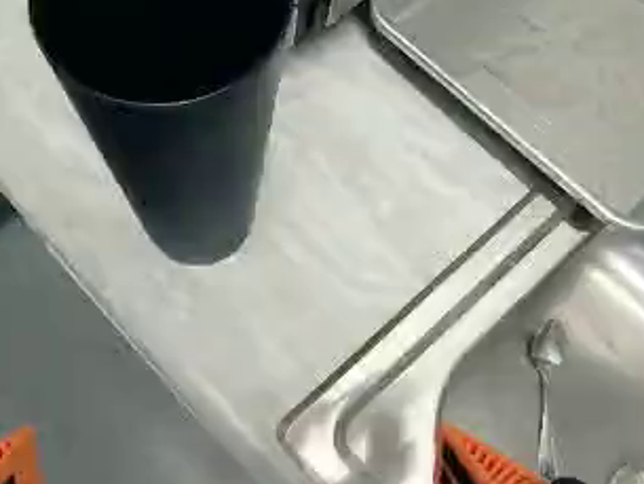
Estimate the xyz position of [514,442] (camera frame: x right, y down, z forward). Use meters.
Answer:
(0.190, 0.201, 0.515)

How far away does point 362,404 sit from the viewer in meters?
0.30

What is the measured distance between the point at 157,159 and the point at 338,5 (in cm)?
20.8

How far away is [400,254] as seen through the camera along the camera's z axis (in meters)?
0.34

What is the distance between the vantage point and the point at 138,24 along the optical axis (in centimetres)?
22.5

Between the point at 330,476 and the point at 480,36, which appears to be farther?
the point at 480,36

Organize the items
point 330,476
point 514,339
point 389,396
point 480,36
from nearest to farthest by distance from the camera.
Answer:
point 330,476
point 389,396
point 480,36
point 514,339

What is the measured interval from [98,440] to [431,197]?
0.99 metres

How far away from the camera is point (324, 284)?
0.33m

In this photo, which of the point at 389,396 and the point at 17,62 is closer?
the point at 389,396

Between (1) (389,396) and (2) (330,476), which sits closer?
(2) (330,476)

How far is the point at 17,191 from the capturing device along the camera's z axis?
12.80 inches

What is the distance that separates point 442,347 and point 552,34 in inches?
9.67

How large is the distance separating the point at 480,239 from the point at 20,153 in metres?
0.32

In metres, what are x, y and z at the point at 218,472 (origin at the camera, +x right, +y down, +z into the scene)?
(-0.224, 0.509, 1.035)

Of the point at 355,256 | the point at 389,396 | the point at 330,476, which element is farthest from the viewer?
the point at 355,256

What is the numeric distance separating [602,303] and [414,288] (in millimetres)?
331

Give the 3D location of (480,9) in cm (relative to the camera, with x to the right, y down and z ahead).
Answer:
(10.9, -16.2, 41.5)

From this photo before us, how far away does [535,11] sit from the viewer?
1.388ft

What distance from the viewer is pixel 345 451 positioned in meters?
0.29

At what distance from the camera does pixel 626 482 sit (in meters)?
0.52

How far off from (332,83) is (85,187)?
7.35 inches

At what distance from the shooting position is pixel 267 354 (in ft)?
1.01
